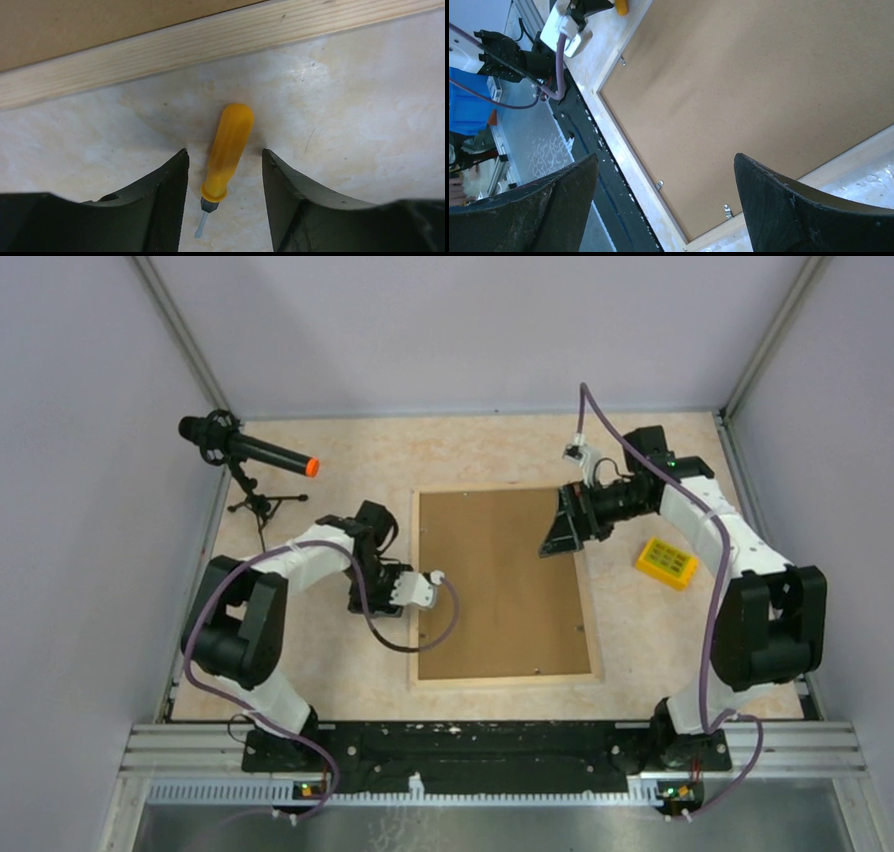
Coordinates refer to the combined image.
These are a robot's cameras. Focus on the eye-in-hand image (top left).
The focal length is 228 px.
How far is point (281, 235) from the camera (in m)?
0.096
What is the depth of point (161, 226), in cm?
8.6
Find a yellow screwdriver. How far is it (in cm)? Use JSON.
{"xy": [231, 131], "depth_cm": 13.1}
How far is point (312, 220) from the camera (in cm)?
6.1
